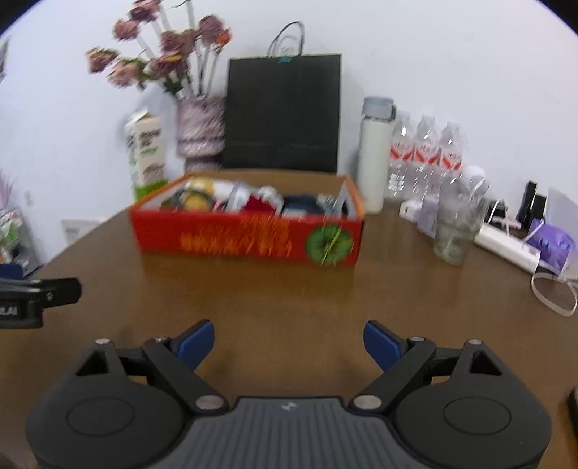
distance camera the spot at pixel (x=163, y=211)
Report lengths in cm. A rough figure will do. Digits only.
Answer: 33
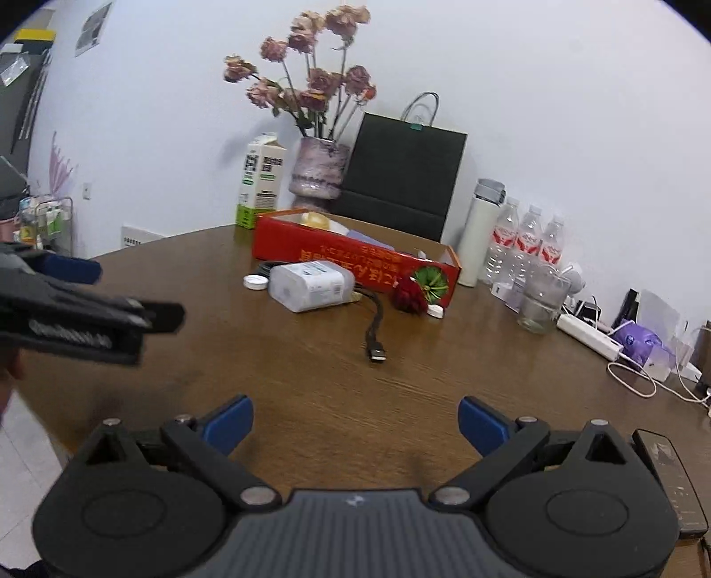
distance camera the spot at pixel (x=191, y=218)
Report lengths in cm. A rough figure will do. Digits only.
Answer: 102
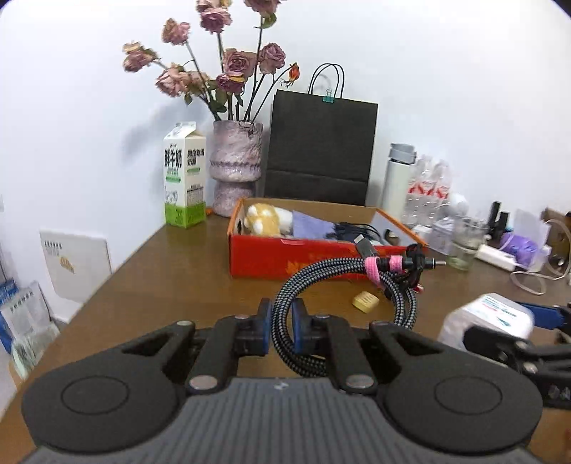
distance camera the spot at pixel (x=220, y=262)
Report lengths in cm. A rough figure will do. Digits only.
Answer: 45
